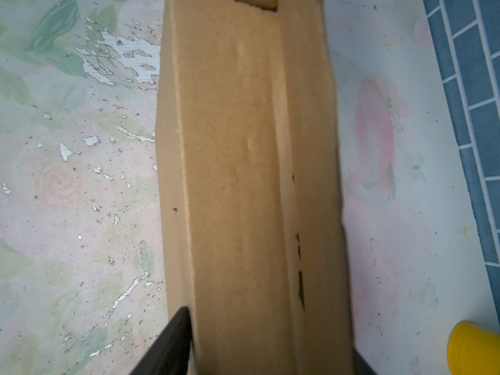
**Question:** Would the cardboard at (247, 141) remain out ahead of the end effector after it moves 30 millimetres forward? Write 1 for yes and 0 for no.
**Answer:** 0

**Question:** Side offset from my fingertips to the yellow pencil cup, in millimeters?
**Answer:** right 350

**Question:** How far ahead of the fingertips, along the gripper's axis, is the yellow pencil cup, in millimeters?
**Answer:** 115

